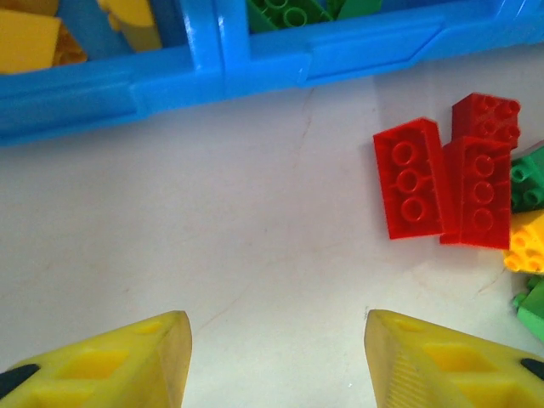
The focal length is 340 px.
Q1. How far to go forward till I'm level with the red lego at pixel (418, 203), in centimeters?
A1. The red lego at pixel (418, 203) is 9.7 cm ahead.

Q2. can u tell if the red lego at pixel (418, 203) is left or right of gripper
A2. Right, I think.

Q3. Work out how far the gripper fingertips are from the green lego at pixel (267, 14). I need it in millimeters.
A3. 175 mm.

